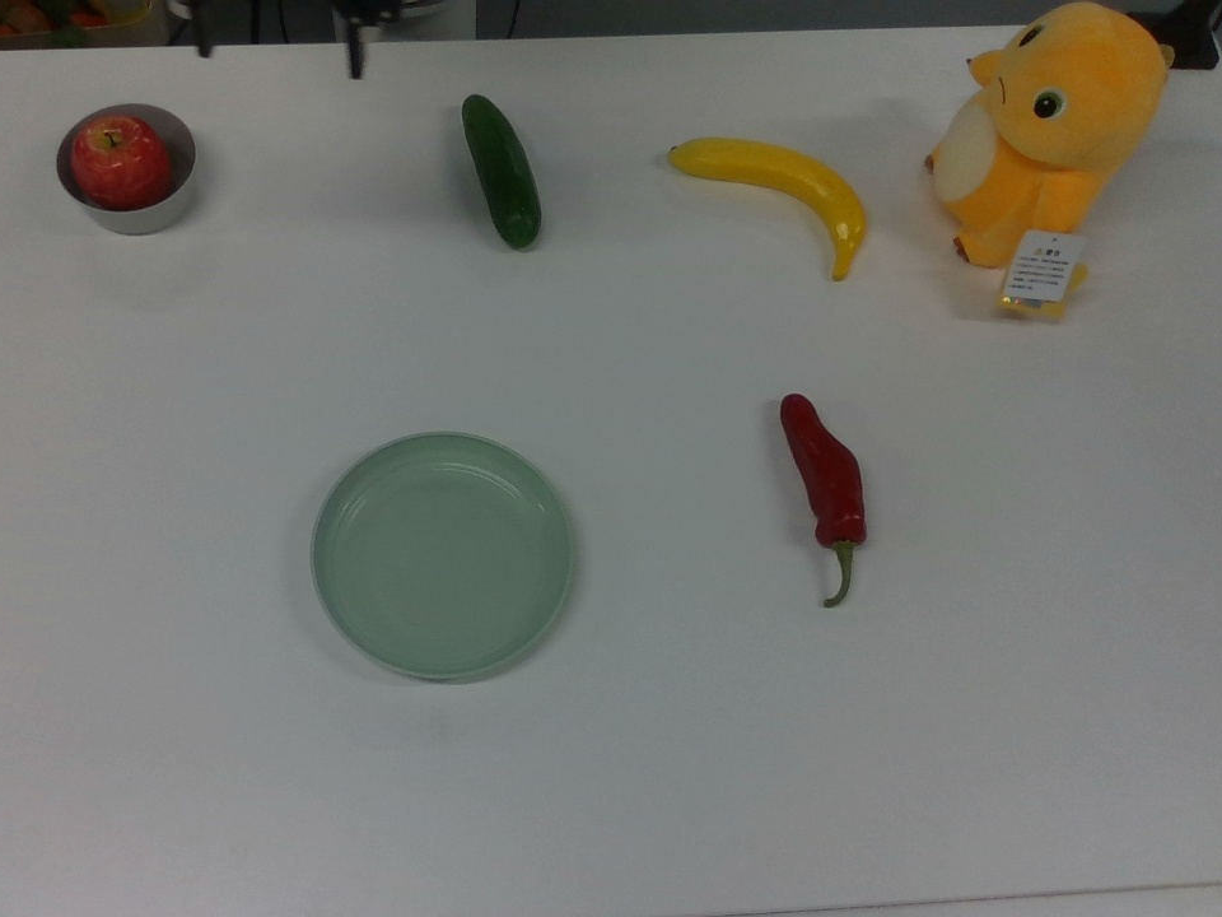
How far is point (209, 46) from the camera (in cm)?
68.7
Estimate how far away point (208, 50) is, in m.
0.685
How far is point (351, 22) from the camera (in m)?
0.647
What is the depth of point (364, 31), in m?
0.658
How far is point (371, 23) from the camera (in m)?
0.653
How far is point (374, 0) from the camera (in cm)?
63.4
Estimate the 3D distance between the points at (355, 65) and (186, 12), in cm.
10.2
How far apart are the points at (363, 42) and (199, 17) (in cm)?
9.7
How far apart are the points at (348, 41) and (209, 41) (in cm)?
9.1
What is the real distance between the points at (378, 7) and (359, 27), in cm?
1.9
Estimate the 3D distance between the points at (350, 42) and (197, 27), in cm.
9.2
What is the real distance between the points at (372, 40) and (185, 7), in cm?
11.0
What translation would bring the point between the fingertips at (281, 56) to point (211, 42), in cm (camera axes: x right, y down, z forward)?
-4.2, -0.8, -0.1
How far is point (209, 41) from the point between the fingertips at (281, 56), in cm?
4.4
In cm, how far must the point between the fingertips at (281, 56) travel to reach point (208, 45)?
4.4
